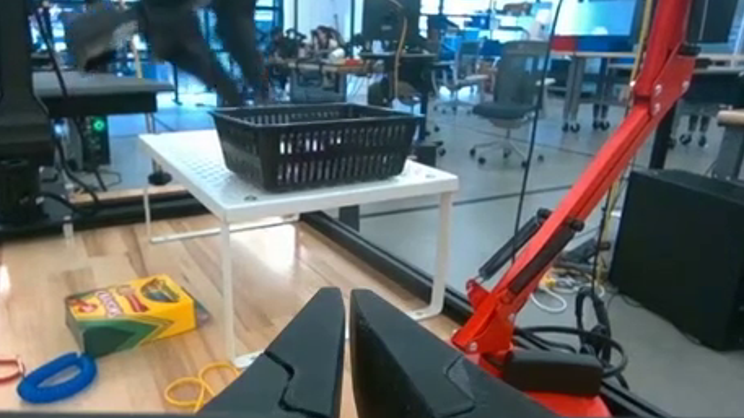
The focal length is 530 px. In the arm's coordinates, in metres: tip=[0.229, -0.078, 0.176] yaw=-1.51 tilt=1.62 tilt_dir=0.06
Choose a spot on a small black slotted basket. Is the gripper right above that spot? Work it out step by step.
Small black slotted basket: at (295, 147)
Going straight down, the gripper lands: below the picture
Error right in the picture ≈ -0.019 m
Error up in the picture ≈ 0.282 m
Picture right, in the arm's axes = (cos(yaw), sin(yaw)) = (cos(-1.51), sin(-1.51)) = (0.061, -0.998)
Picture up, in the arm's axes = (-sin(yaw), cos(yaw)) = (0.998, 0.061)
Move = error right × picture right + error up × picture up = -0.019 × (0.061, -0.998) + 0.282 × (0.998, 0.061) = (0.280, 0.036) m
Goal = tip + move = (0.229, -0.078) + (0.280, 0.036) = (0.509, -0.042) m
Length of the move = √(0.280² + 0.036²) = 0.282 m
Lined up (within 0.02 m)? 0.282 ≥ 0.02, so no
